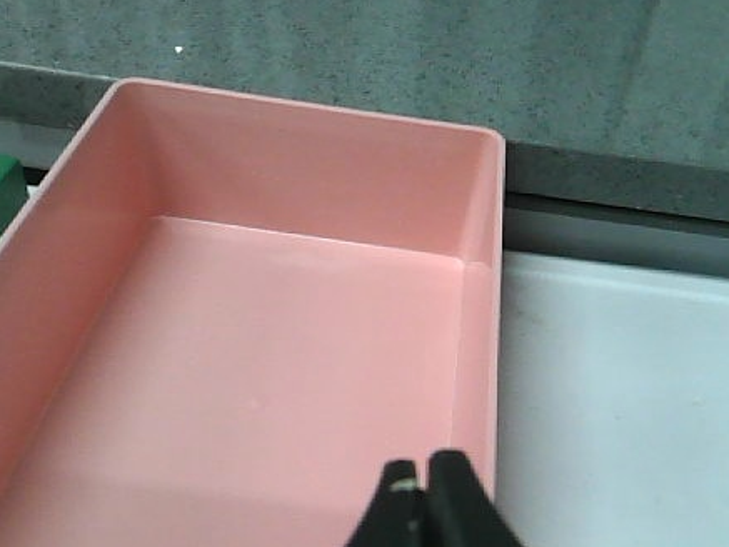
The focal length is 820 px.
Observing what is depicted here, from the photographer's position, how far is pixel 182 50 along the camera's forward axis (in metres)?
0.57

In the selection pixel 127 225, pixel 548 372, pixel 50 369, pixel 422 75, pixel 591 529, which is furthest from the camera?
pixel 422 75

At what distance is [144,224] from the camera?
55.6cm

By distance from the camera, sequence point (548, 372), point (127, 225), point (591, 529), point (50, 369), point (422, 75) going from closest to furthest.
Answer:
point (591, 529) < point (50, 369) < point (548, 372) < point (127, 225) < point (422, 75)

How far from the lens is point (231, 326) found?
0.50 metres

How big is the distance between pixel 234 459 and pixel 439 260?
8.10 inches

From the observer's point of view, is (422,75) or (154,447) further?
(422,75)

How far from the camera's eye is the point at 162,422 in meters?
0.44

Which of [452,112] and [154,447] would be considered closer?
[154,447]

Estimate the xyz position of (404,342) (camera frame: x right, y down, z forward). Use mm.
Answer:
(25, 42, 501)

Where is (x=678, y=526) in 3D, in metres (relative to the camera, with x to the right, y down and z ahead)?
(0.166, 0.134, 0.423)

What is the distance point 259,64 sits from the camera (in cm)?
56.2

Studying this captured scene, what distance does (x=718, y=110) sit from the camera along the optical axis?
1.862 ft

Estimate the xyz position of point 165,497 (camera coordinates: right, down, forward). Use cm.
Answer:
(-9.7, 11.1, 41.1)

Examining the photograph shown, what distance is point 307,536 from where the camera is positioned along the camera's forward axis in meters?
0.40

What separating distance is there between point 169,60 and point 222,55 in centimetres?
3.5

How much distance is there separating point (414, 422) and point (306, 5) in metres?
0.34

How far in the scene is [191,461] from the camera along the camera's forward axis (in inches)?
16.83

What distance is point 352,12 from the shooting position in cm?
63.3

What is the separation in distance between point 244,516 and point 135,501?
0.175 ft

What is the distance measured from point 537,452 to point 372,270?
0.17 metres

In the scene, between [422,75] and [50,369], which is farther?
[422,75]

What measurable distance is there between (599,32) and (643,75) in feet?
0.22
